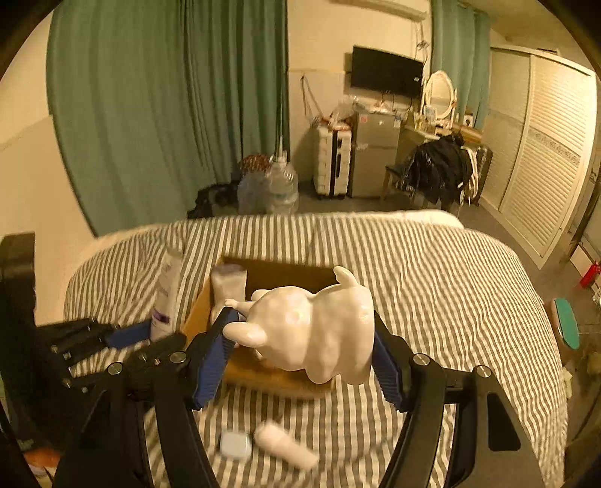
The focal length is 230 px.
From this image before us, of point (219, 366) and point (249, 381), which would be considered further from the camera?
point (249, 381)

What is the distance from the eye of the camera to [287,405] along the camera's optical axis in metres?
0.323

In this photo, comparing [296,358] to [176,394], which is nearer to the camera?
[176,394]

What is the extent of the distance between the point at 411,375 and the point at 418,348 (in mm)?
396

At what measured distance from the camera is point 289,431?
29.0cm

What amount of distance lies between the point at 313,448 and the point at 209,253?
1.576ft

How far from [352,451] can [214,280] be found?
0.362 m

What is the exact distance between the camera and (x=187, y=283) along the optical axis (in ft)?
1.536

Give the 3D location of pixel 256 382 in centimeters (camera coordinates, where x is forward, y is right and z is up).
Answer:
(30.4, -6.2, -18.8)

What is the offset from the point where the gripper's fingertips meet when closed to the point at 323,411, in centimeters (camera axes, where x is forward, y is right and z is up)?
(19.0, 4.0, -22.1)

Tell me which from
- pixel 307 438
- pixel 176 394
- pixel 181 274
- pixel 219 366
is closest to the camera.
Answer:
pixel 176 394

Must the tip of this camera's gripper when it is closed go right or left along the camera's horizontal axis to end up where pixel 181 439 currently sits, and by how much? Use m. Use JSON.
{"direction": "left", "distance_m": 0.032}

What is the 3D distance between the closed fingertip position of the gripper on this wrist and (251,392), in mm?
286

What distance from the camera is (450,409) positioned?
0.912 ft

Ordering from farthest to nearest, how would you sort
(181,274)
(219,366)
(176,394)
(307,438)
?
(181,274) → (307,438) → (219,366) → (176,394)

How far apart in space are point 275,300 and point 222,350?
0.108 feet

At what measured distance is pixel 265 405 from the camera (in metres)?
0.318

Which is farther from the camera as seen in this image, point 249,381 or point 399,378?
point 249,381

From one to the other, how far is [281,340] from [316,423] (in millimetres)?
316

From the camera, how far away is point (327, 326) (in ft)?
0.316

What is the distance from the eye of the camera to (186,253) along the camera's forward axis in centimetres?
53.7

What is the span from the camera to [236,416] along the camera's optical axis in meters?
0.296

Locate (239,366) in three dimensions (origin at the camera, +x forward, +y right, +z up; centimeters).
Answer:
(35.6, -10.0, -18.8)

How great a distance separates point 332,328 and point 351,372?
0.024 m

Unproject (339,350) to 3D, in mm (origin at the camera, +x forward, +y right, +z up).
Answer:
(94, 18, -41)

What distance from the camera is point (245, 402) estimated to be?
0.316m

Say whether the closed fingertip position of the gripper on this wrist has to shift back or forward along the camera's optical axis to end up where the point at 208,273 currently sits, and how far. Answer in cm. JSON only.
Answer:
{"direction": "forward", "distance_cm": 37.3}
